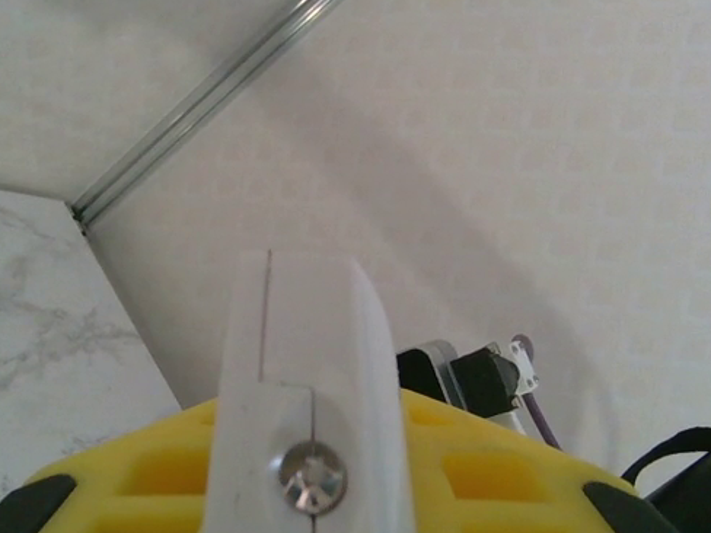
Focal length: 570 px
greater camera distance (point <698, 402>, point <241, 230>): point <241, 230>
point <496, 487> distance from viewpoint: 0.066 meters
measured depth of point <261, 472>: 0.049 meters
sensor-to-point <277, 144> distance: 0.776 meters
farther-by point <589, 93> vs point <417, 479>: 0.608 meters
